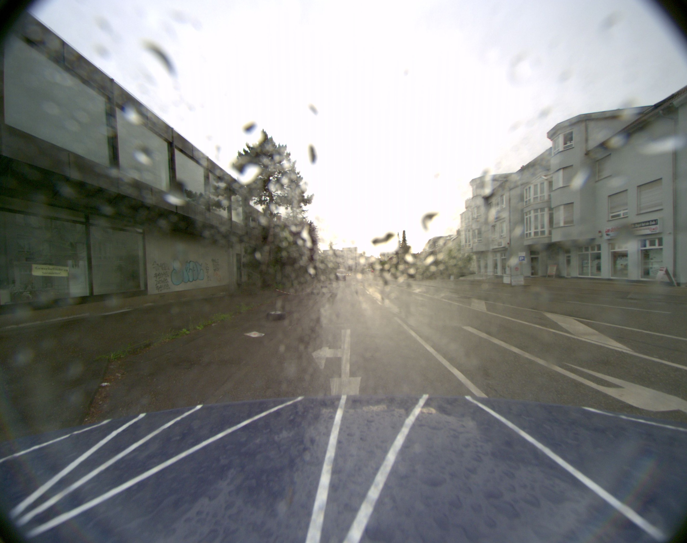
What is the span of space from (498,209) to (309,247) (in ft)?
73.3

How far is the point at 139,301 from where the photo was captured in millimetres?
9630

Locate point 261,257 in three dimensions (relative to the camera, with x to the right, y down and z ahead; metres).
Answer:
(-7.54, -1.54, 21.78)

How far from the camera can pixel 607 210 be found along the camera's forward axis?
16703 mm

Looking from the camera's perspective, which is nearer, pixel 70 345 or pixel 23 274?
pixel 70 345

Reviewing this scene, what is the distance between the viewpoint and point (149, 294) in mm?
10178

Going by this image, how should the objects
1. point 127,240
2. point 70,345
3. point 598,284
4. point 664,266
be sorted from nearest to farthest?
point 70,345 → point 127,240 → point 664,266 → point 598,284

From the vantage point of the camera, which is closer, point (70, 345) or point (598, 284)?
point (70, 345)

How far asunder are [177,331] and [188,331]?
24.6 inches

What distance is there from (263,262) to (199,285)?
9.68 m

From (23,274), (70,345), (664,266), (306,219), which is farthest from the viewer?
(306,219)

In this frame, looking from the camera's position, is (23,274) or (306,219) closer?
(23,274)

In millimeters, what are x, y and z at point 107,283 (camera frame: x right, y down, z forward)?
(-9912, 404, 10076)

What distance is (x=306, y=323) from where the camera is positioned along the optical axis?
8.11m

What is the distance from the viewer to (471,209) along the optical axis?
105ft

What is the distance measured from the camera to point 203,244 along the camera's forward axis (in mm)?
14147

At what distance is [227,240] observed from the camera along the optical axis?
1514cm

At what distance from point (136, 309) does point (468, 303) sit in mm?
13956

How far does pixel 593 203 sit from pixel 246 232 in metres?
25.2

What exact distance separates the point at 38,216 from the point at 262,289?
12.2 metres

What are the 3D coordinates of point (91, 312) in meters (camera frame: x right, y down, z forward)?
(-8.21, 1.23, 7.81)

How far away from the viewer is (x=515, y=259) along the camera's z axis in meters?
23.3

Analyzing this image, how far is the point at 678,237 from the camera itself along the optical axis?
41.0ft
